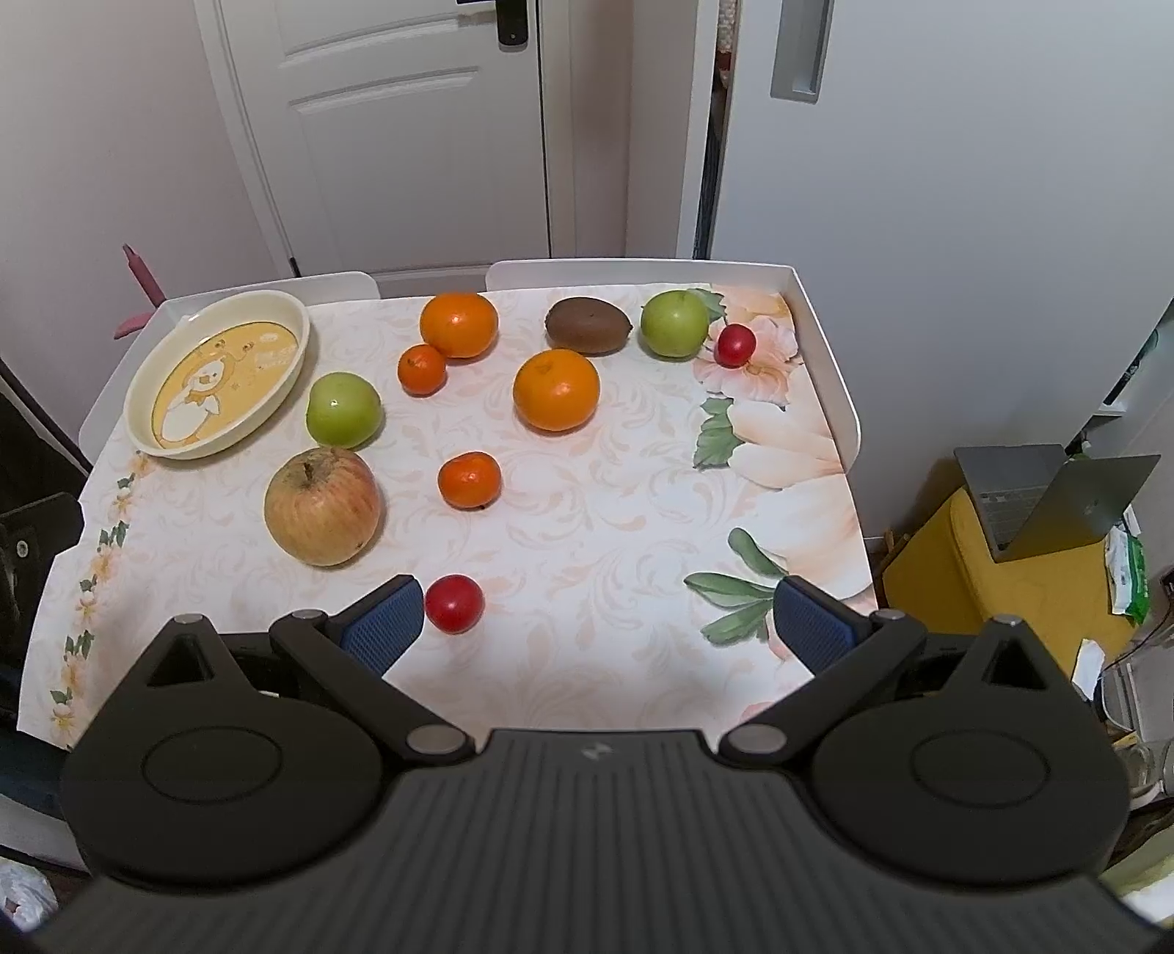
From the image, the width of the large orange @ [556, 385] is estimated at 5.8cm.
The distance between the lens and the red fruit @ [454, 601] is 28.1cm.
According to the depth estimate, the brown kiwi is 40.8cm from the camera.
